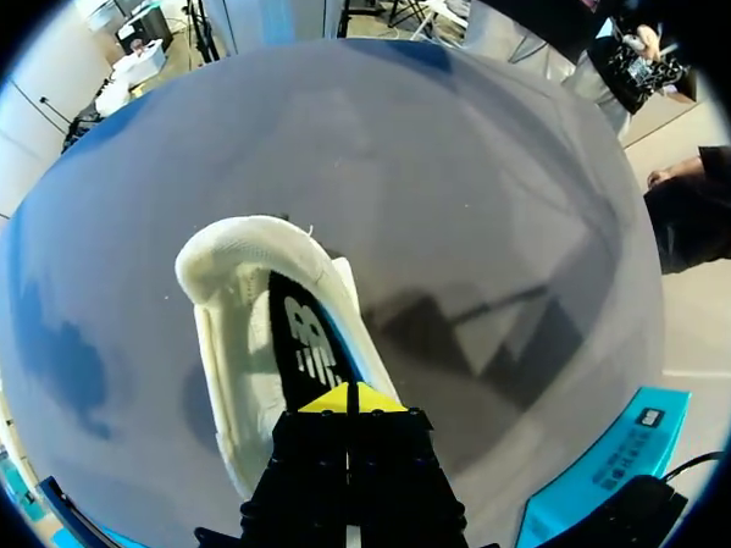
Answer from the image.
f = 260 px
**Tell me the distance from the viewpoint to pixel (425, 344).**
The camera is 191 millimetres from pixel (425, 344).

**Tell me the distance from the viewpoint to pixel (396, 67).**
The camera is 238 millimetres from pixel (396, 67).

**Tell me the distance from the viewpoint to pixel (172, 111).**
The camera is 192 millimetres from pixel (172, 111).

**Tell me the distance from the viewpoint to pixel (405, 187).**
The camera is 210 millimetres from pixel (405, 187).

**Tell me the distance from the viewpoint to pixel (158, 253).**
The camera is 171 millimetres from pixel (158, 253).

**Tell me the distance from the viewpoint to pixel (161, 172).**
The camera is 181 millimetres from pixel (161, 172).

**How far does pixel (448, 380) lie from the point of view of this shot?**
The camera is 189 millimetres from pixel (448, 380).

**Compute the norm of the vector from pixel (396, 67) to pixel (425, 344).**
Somewhere around 310 millimetres.

